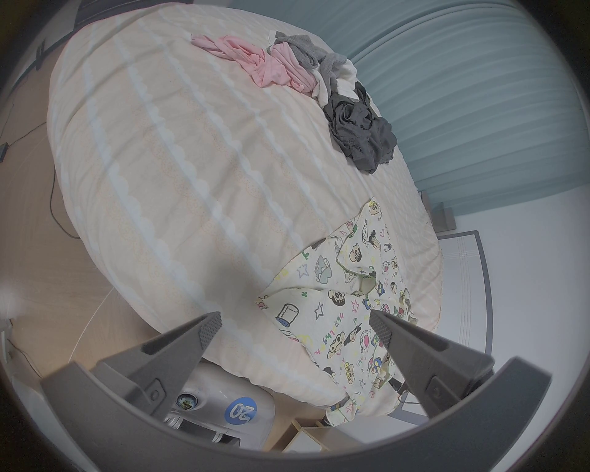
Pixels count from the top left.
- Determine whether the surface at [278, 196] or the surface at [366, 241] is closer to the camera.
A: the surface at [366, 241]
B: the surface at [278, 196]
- B: the surface at [278, 196]
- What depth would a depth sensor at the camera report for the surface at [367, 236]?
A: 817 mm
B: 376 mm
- B: 376 mm
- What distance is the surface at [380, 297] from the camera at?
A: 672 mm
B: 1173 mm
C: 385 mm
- C: 385 mm
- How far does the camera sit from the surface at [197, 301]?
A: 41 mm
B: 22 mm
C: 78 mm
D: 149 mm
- D: 149 mm
